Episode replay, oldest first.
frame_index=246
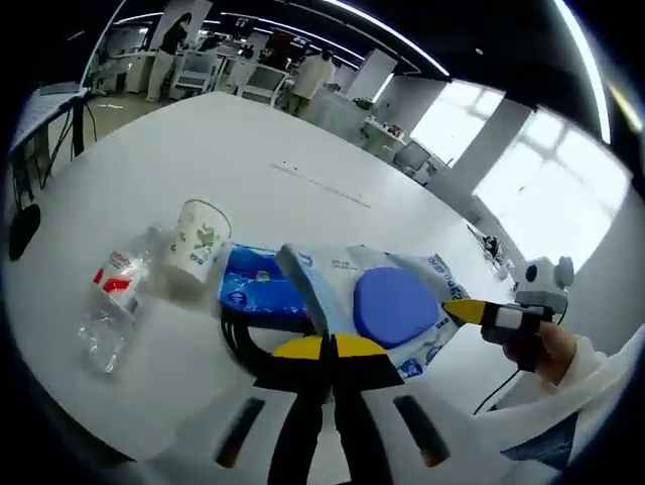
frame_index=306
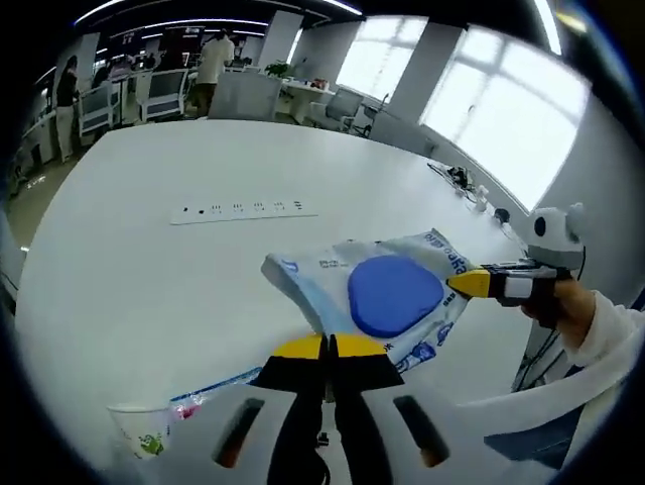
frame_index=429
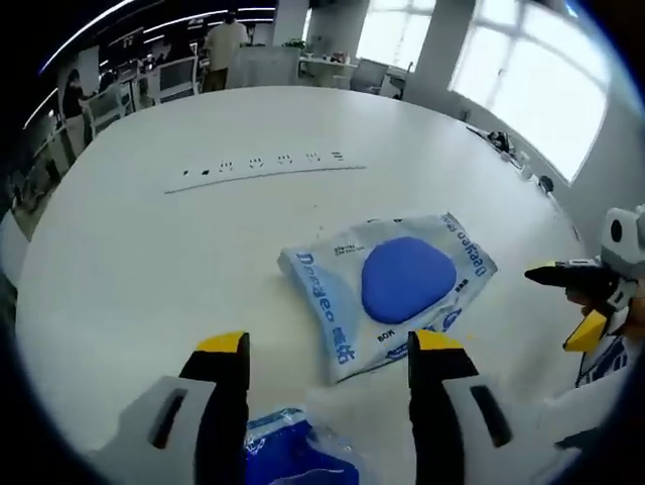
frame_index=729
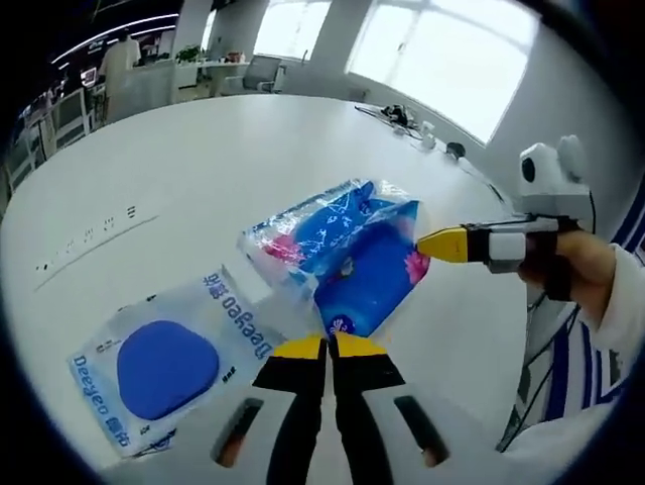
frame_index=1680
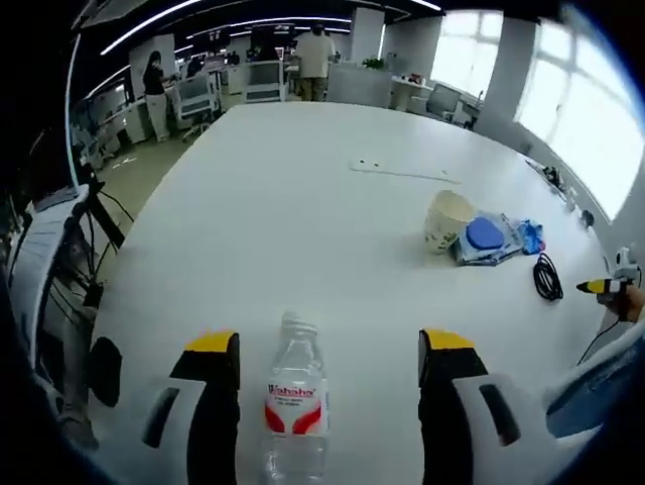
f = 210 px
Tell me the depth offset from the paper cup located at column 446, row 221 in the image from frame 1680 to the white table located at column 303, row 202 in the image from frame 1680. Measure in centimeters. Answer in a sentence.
The depth gap between the paper cup located at column 446, row 221 in the image from frame 1680 and the farther white table located at column 303, row 202 in the image from frame 1680 is 10.2 centimetres.
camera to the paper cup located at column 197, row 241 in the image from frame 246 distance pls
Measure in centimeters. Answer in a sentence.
The distance from the camera to the paper cup located at column 197, row 241 in the image from frame 246 comes out to 18.2 centimetres.
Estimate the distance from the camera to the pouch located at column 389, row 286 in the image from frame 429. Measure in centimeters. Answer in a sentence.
The distance from the camera to the pouch located at column 389, row 286 in the image from frame 429 is 16.9 centimetres.
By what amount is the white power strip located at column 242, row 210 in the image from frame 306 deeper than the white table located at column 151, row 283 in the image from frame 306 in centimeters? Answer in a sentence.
Behind the white table located at column 151, row 283 in the image from frame 306, at a greater camera distance, sits the white power strip located at column 242, row 210 in the image from frame 306, by 16.0 centimetres.
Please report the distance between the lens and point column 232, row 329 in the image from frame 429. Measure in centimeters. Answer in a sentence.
Point column 232, row 329 in the image from frame 429 has a depth from the camera of 13.9 centimetres.
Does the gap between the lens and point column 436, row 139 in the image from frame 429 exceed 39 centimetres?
Yes.
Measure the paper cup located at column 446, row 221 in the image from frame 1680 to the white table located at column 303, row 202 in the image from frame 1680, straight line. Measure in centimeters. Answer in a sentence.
The paper cup located at column 446, row 221 in the image from frame 1680 and the white table located at column 303, row 202 in the image from frame 1680 are 22.5 centimetres apart.
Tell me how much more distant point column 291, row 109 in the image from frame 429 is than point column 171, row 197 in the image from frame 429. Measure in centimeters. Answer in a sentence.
Subtracting the depth of point column 171, row 197 in the image from frame 429 from that of point column 291, row 109 in the image from frame 429 gives 23.5 centimetres.
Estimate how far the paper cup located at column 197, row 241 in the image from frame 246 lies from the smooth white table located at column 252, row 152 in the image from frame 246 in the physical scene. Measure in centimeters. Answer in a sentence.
A straight line from the smooth white table located at column 252, row 152 in the image from frame 246 to the paper cup located at column 197, row 241 in the image from frame 246 would be 37.6 centimetres long.
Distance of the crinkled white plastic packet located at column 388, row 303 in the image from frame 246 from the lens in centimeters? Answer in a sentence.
Measured from the camera, the crinkled white plastic packet located at column 388, row 303 in the image from frame 246 is 16.3 centimetres away.
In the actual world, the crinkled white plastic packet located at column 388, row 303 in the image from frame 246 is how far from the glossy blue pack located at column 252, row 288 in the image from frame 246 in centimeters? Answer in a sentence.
Between the crinkled white plastic packet located at column 388, row 303 in the image from frame 246 and the glossy blue pack located at column 252, row 288 in the image from frame 246, the distance is 14.6 centimetres.
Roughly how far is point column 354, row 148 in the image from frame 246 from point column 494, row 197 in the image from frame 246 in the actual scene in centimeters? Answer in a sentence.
Between point column 354, row 148 in the image from frame 246 and point column 494, row 197 in the image from frame 246, the distance is 224.2 centimetres.
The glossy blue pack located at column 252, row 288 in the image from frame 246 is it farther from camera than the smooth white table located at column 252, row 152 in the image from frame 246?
No.
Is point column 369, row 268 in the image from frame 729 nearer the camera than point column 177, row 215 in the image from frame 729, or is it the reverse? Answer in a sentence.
Of point column 369, row 268 in the image from frame 729 and point column 177, row 215 in the image from frame 729, the shallower in depth is point column 369, row 268 in the image from frame 729.
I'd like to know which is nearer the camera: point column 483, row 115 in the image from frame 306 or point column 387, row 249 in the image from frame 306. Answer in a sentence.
Between point column 483, row 115 in the image from frame 306 and point column 387, row 249 in the image from frame 306, the lens is nearest to point column 387, row 249 in the image from frame 306.
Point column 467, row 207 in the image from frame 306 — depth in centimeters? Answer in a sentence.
The distance from the camera to point column 467, row 207 in the image from frame 306 comes out to 91.9 centimetres.
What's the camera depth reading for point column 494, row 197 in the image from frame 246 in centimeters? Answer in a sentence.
The distance from the camera to point column 494, row 197 in the image from frame 246 is 206.7 centimetres.
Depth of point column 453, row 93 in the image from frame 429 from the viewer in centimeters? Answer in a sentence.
The estimated depth of point column 453, row 93 in the image from frame 429 from the camera is 173.7 centimetres.
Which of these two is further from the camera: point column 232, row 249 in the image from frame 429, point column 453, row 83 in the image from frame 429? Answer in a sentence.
Depth comparison of point column 232, row 249 in the image from frame 429 and point column 453, row 83 in the image from frame 429: the farther is point column 453, row 83 in the image from frame 429.
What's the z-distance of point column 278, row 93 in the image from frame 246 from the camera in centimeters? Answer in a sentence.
In camera coordinates, point column 278, row 93 in the image from frame 246 has a depth of 205.8 centimetres.
